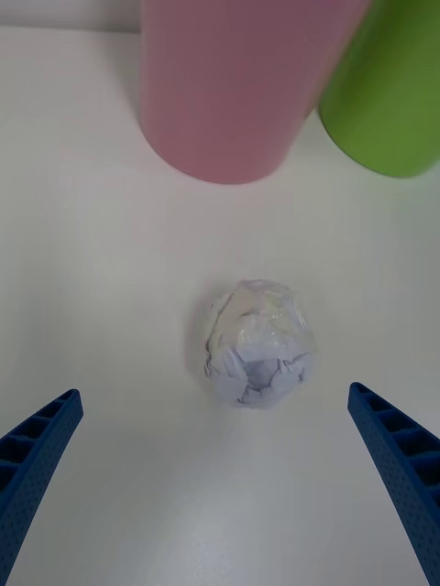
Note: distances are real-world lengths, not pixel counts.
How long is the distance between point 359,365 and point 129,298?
183 mm

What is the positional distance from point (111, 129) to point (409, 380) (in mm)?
335

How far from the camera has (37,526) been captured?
199 millimetres

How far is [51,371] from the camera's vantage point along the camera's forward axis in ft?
0.761

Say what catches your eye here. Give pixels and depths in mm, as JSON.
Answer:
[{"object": "trash", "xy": [259, 345], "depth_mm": 200}]

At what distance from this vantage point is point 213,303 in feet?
0.816

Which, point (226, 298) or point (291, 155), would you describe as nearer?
point (226, 298)

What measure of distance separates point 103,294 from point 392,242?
268 millimetres

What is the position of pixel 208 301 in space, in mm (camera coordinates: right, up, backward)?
(-8, -5, -274)

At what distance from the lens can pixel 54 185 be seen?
292mm

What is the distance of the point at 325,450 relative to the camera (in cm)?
24.8

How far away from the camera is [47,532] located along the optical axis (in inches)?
7.82

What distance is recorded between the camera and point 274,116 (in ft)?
0.875

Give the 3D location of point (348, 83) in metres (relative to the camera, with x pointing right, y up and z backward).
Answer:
(0.126, 0.205, -0.347)

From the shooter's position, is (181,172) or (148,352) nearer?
(148,352)

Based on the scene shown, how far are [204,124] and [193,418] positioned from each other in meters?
0.213

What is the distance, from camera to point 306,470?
0.240 metres
